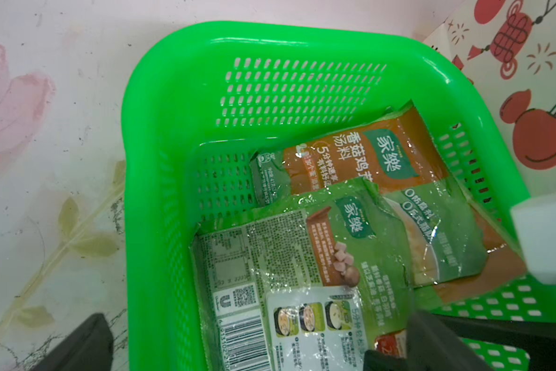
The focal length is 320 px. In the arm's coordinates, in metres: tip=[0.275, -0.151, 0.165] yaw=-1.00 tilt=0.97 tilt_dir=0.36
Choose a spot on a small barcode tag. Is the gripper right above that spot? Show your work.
Small barcode tag: pixel (244, 344)
Where the gripper would land: (201, 324)
Offset right in the image ≈ 0.028 m
Offset up in the image ≈ -0.011 m
Image right, in the arm's axes = (cos(yaw), sin(yaw)) = (cos(-1.00), sin(-1.00)) = (0.540, -0.841)
Image up, in the arm's axes = (-sin(yaw), cos(yaw)) = (0.841, 0.540)
Move = offset right * image right + offset up * image up = 0.028 * (0.540, -0.841) + (-0.011) * (0.841, 0.540) = (0.006, -0.029) m
New position = tip + move = (0.275, -0.151) + (0.006, -0.029) = (0.281, -0.180) m
Length of the move = sqrt(0.006^2 + (-0.029)^2) = 0.030 m
Lined up (within 0.02 m)? 0.030 >= 0.02, so no
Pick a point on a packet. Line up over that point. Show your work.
Packet: pixel (304, 264)
Where the gripper would land: (201, 324)
Offset right in the image ≈ 0.063 m
Offset up in the image ≈ 0.034 m
Image right, in the arm's axes = (cos(yaw), sin(yaw)) = (cos(-1.00), sin(-1.00)) = (0.540, -0.841)
Image up, in the arm's axes = (-sin(yaw), cos(yaw)) = (0.841, 0.540)
Move = offset right * image right + offset up * image up = 0.063 * (0.540, -0.841) + 0.034 * (0.841, 0.540) = (0.063, -0.035) m
New position = tip + move = (0.275, -0.151) + (0.063, -0.035) = (0.338, -0.186) m
Length of the move = sqrt(0.063^2 + (-0.035)^2) = 0.072 m
Lined up already (within 0.02 m)? 0.072 >= 0.02, so no
